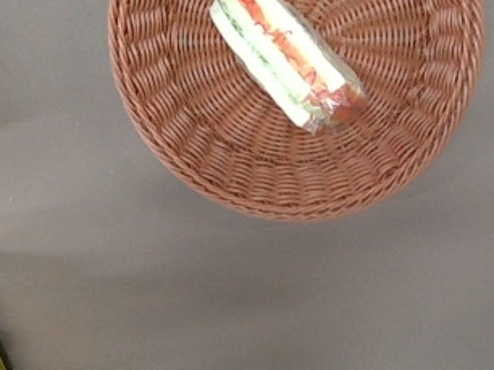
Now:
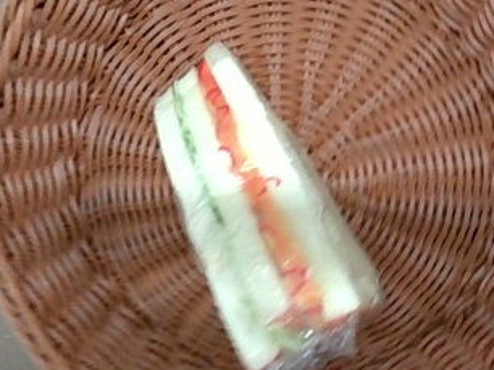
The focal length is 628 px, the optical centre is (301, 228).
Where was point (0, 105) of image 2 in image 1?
[126, 32]
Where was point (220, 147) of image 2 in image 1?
[255, 23]
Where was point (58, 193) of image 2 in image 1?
[164, 79]
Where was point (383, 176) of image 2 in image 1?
[351, 22]
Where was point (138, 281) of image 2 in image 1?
[221, 123]
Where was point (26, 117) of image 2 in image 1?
[139, 36]
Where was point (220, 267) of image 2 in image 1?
[271, 83]
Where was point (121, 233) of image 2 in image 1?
[205, 96]
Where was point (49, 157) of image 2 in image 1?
[155, 58]
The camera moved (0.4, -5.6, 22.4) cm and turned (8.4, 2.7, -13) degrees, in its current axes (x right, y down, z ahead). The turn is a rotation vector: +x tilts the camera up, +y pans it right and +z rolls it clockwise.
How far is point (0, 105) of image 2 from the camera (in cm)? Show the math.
Match in image 1: (126, 32)
Lens distortion: small
Corrected for the turn = (126, 32) rotated by (-8.4, -2.7, 13) degrees = (139, 91)
Parallax in x = 139 - 0 = 139 px
Pixels from centre = 139 - 301 = -162 px
Depth = (focal length * move right - pixels from centre * move ahead) / parallax = (628 * 0.4 - (-162) * 22.4) / 139 = (251.2 - (-3628.8)) / 139 = 3880 / 139 = 27.9 cm
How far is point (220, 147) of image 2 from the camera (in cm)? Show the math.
Match in image 1: (255, 23)
Lens distortion: small
Corrected for the turn = (255, 23) rotated by (-8.4, -2.7, 13) degrees = (263, 112)
Parallax in x = 263 - 220 = 43 px
Pixels from centre = 263 - 301 = -38 px
Depth = (focal length * move right - pixels from centre * move ahead) / parallax = (628 * 0.4 - (-38) * 22.4) / 43 = (251.2 - (-851.2)) / 43 = 1102.4 / 43 = 25.6 cm
